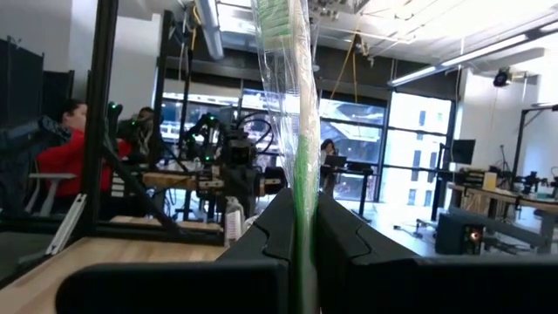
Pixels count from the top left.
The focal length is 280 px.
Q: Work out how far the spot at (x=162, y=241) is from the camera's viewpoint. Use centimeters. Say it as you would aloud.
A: seventy-three centimetres
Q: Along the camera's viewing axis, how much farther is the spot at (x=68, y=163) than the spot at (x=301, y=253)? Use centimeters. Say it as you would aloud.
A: one hundred eighty-six centimetres
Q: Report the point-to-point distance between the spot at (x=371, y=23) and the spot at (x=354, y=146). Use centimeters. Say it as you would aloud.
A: one hundred ninety-seven centimetres
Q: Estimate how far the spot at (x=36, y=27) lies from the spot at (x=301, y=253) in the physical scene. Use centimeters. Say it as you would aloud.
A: four hundred thirty-eight centimetres
